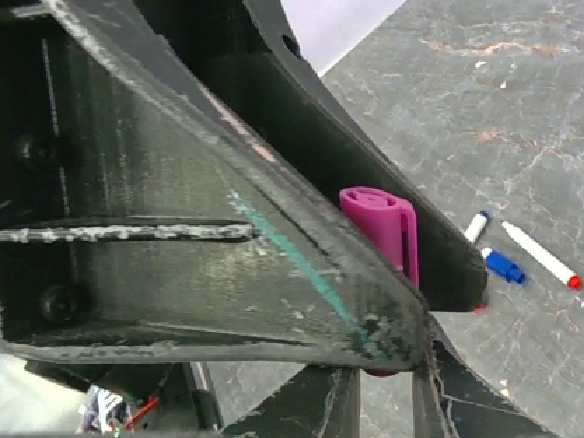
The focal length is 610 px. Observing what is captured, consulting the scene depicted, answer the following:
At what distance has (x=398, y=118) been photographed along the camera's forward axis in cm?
60.5

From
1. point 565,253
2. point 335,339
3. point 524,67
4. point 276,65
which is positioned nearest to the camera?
point 335,339

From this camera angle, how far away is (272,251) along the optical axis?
0.109 meters

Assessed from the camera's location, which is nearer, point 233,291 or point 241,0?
point 233,291

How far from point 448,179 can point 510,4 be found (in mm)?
216

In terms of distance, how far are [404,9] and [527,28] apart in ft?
0.614

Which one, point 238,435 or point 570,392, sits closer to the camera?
point 238,435

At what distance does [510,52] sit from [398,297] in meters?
0.521

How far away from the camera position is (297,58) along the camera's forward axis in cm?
15.8

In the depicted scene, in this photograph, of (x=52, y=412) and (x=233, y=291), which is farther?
(x=52, y=412)

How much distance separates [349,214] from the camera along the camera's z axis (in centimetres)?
12.6

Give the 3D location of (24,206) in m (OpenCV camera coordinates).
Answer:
(-0.049, -0.002, 0.124)

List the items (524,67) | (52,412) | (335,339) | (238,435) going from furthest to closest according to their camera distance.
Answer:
1. (52,412)
2. (524,67)
3. (335,339)
4. (238,435)

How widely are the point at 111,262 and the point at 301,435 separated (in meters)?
0.065

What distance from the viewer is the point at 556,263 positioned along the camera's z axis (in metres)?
0.396

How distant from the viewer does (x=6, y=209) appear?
0.122 m

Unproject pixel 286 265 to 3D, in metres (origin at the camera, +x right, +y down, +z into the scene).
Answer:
(-0.001, 0.008, 0.108)

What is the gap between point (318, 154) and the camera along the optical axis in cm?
14.6

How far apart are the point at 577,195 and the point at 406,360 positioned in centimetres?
37.6

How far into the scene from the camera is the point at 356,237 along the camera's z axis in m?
0.104

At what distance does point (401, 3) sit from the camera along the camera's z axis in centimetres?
72.3

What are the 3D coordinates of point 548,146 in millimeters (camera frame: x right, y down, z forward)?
(207, -60, 467)
